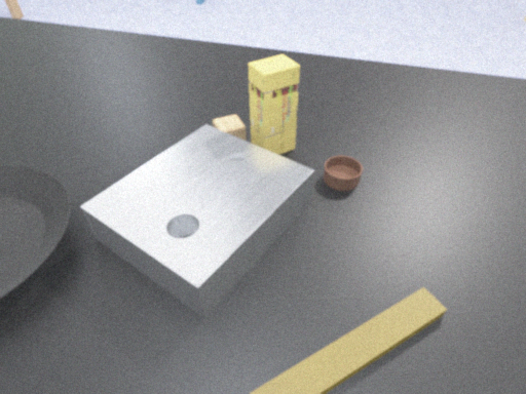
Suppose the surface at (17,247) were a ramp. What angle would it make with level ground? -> 0 deg
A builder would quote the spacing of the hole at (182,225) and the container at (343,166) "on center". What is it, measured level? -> 0.169 metres
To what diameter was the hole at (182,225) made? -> 0.025 metres
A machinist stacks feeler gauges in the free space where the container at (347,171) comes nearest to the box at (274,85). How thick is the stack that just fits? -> 0.048 metres
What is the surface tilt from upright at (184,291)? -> 0 deg
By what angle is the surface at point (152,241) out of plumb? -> 90 deg
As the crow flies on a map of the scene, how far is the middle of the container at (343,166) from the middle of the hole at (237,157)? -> 0.102 metres
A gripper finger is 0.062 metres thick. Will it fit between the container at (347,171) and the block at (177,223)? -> no
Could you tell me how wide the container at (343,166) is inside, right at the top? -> 0.034 metres
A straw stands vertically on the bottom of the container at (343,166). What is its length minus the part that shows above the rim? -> 0.011 metres
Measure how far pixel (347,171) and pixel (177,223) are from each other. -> 0.180 metres
